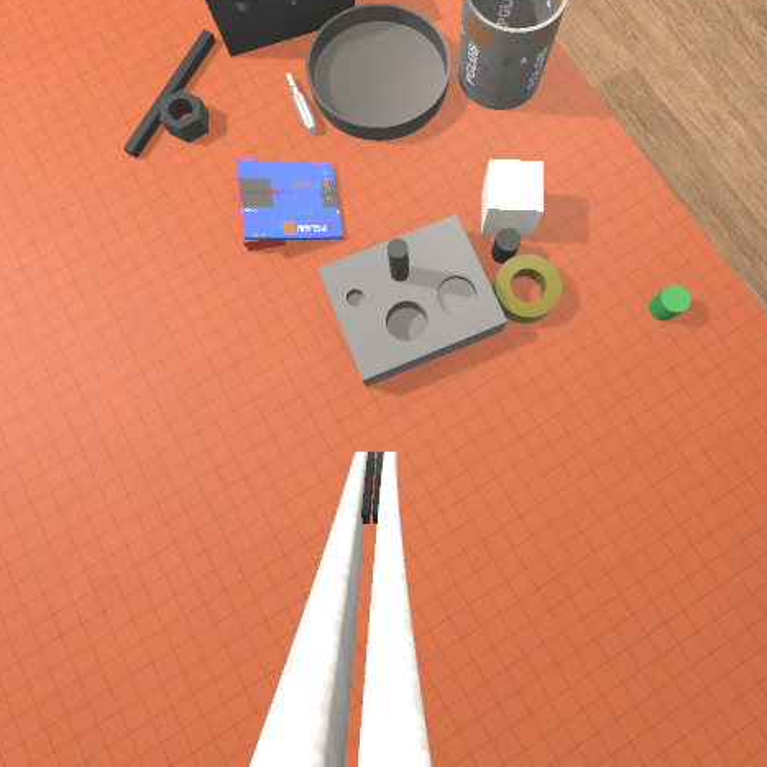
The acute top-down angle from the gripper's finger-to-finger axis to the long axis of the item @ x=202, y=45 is 63°.
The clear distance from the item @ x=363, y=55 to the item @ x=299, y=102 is 0.007 m.
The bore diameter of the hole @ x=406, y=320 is 0.036 m.
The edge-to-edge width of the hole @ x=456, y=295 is 0.035 m.
